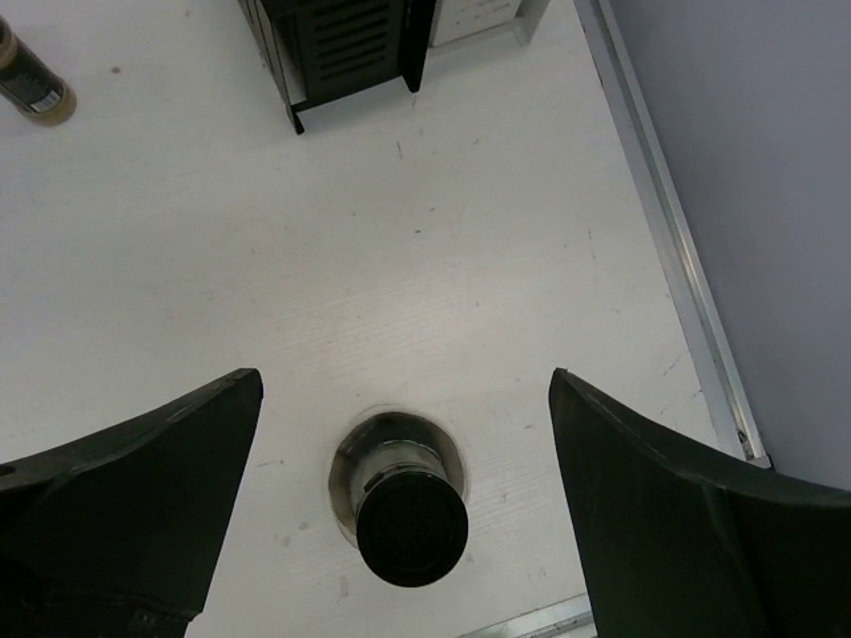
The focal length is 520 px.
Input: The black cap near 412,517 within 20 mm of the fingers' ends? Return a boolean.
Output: false
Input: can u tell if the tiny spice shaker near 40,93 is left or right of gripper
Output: left
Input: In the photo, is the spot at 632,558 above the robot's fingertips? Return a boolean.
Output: false
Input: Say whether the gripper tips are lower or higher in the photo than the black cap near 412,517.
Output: higher
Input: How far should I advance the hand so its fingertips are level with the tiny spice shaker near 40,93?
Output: 273 mm
